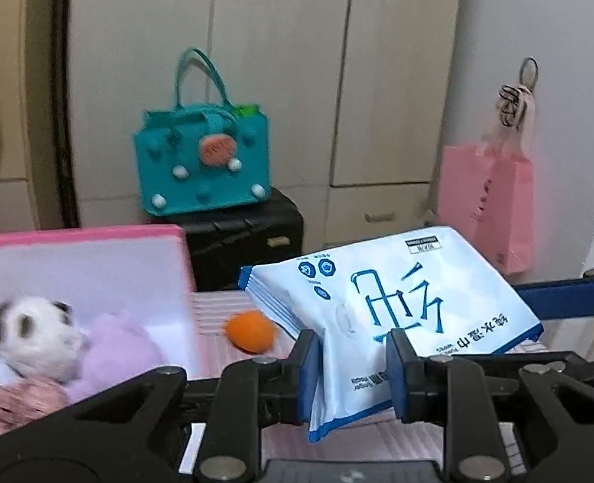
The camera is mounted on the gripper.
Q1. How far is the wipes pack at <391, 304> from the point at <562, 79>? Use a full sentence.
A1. Going straight from the wipes pack at <391, 304> to the point at <562, 79> covers 36.1 inches.

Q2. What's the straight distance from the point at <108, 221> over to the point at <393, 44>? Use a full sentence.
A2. The vector from the point at <108, 221> to the point at <393, 44> has a length of 36.3 inches.

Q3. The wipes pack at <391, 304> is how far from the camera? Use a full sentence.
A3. The wipes pack at <391, 304> appears at a camera distance of 7.0 inches.

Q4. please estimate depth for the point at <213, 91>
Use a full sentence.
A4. The range from the camera to the point at <213, 91> is 41.8 inches.

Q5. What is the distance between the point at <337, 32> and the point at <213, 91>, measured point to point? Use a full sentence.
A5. The point at <337, 32> and the point at <213, 91> sit about 14.2 inches from each other.

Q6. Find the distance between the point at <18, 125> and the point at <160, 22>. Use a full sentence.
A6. The 3D distance between the point at <18, 125> and the point at <160, 22> comes to 19.8 inches.

